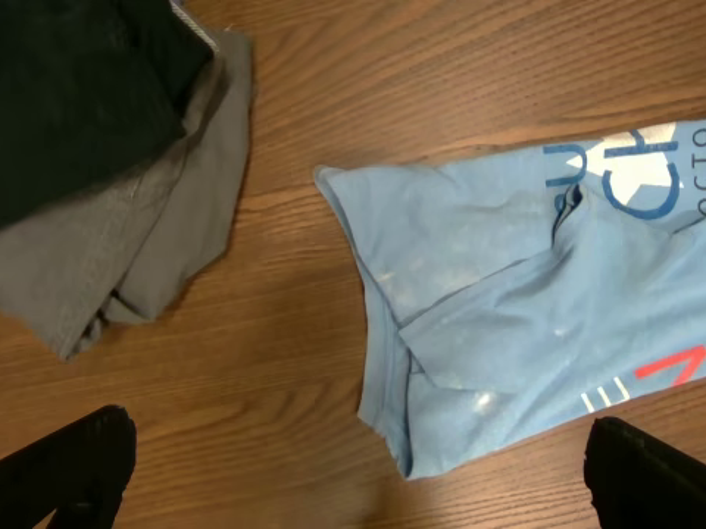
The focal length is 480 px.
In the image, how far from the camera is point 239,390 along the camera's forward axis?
1.299 feet

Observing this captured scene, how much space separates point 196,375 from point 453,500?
0.235 m

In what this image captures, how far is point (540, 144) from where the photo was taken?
1.210 feet

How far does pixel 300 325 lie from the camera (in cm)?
38.9

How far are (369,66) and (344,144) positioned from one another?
0.064 metres

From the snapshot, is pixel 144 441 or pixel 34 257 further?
pixel 144 441

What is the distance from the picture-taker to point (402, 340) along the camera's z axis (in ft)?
1.239

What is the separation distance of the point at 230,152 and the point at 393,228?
135mm

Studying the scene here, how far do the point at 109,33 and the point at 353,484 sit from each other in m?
0.358

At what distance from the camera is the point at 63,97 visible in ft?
0.853

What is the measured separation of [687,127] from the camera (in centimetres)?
35.5

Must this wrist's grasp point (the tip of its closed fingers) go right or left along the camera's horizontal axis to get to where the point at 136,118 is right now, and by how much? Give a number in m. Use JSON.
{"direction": "left", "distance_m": 0.122}

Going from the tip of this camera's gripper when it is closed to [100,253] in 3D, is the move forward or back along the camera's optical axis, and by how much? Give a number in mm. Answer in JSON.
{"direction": "forward", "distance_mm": 215}

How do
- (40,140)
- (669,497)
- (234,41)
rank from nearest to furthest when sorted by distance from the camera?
(669,497) < (40,140) < (234,41)

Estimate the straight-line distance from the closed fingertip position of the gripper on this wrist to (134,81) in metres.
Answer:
0.245

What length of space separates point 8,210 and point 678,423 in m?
0.492

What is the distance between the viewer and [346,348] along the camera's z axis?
0.387 meters

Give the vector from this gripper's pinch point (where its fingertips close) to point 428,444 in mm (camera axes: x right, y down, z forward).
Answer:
(58, 108, 278)

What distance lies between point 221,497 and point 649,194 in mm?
422

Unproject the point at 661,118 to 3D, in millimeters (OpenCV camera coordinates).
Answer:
(236, -112, 358)

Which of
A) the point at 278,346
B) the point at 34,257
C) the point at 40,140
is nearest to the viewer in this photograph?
the point at 40,140

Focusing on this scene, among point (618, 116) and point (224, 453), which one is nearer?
point (618, 116)

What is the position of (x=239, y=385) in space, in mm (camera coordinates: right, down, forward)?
(-94, 100, 396)

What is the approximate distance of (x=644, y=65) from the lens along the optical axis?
357mm

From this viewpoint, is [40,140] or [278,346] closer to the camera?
[40,140]

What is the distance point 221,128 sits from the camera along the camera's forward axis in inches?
13.67

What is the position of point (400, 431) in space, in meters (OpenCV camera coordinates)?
(0.039, 0.135, 0.384)
